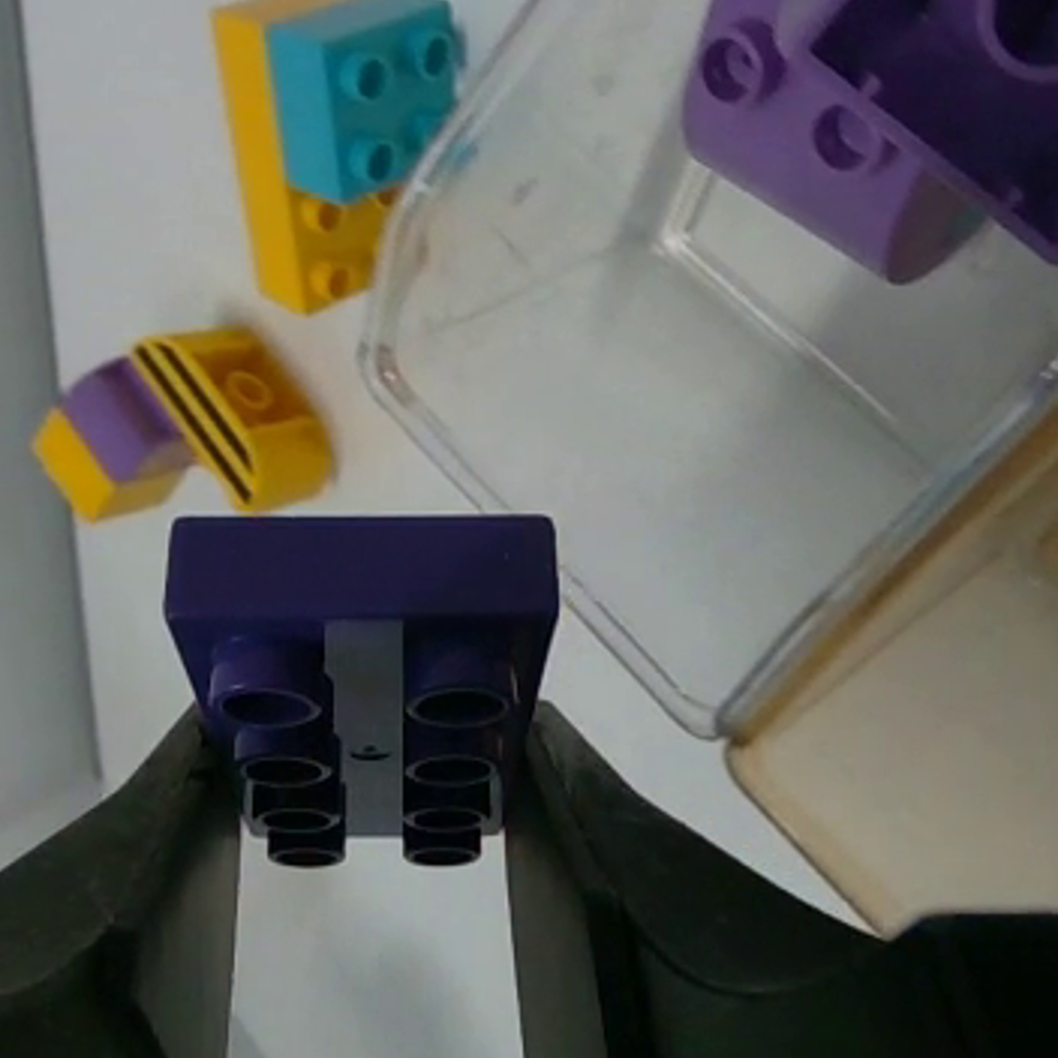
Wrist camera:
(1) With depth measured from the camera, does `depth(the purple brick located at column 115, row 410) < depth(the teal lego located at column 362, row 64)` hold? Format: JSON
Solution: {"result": "no"}
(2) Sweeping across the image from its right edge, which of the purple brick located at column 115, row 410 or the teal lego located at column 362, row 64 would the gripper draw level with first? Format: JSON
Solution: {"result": "the teal lego"}
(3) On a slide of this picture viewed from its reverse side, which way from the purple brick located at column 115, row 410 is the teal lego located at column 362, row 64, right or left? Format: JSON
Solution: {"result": "left"}
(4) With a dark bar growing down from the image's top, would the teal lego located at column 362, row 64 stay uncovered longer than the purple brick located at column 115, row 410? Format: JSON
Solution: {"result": "no"}
